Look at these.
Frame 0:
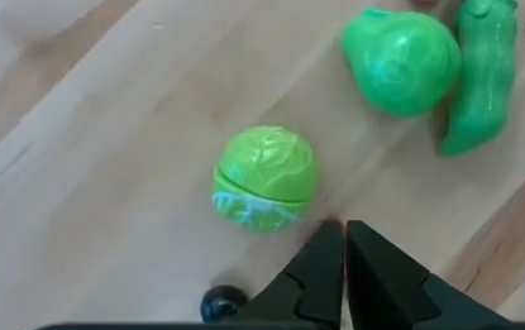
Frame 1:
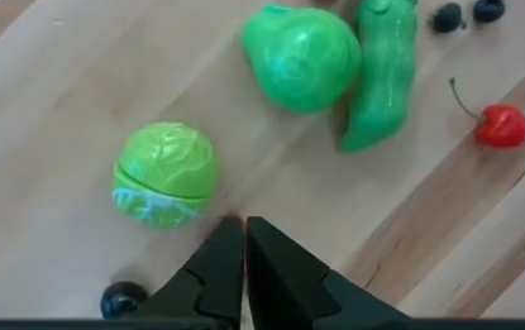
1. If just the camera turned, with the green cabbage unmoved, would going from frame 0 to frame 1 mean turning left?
No.
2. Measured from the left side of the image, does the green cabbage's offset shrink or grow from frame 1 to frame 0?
Grow.
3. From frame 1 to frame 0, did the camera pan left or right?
Left.
